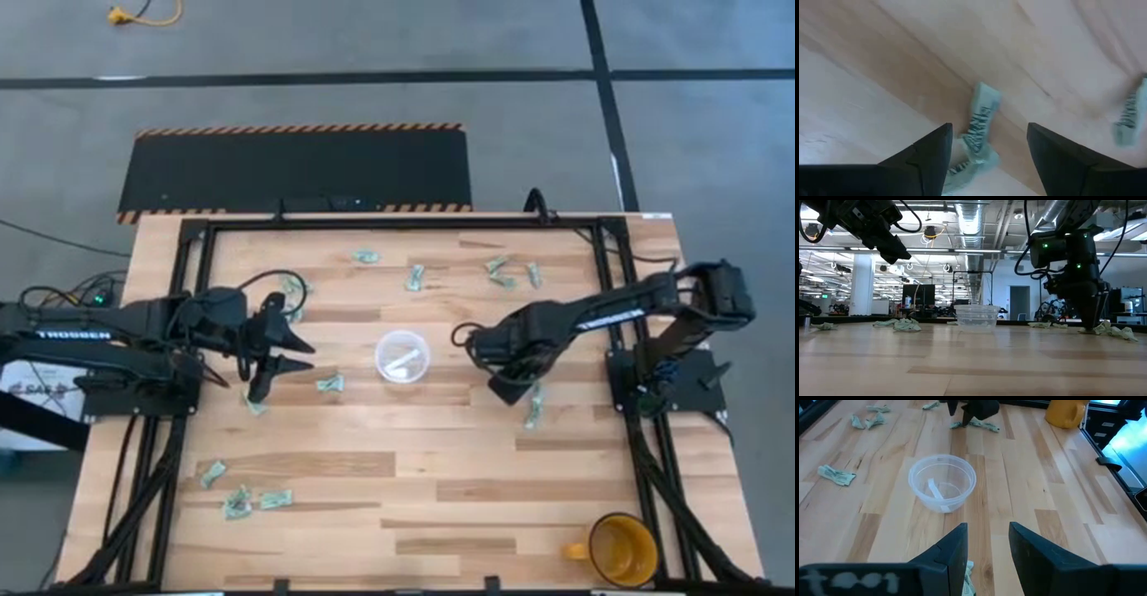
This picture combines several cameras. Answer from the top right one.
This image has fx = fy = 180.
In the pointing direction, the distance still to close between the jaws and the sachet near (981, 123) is 1 centimeter.
